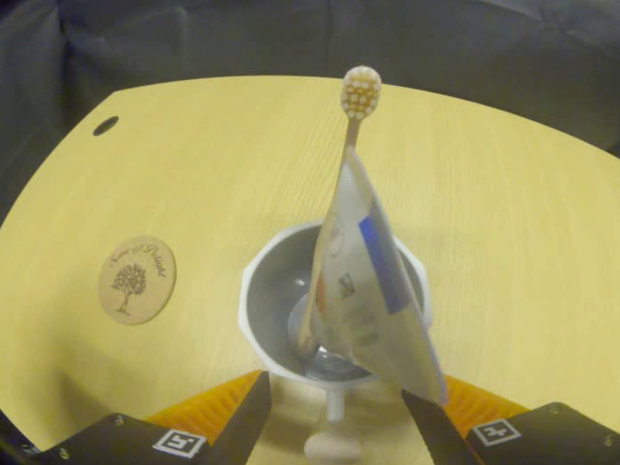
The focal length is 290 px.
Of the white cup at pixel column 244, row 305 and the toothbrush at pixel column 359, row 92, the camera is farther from the white cup.
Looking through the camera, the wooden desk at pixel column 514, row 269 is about 19.8 cm away.
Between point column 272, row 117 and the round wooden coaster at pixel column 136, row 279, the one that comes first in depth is the round wooden coaster at pixel column 136, row 279.
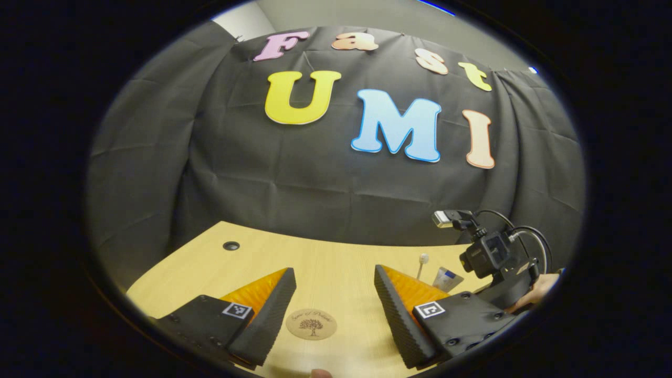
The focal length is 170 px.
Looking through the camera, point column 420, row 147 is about 66.0 cm away.
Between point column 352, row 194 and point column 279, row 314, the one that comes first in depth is point column 279, row 314.
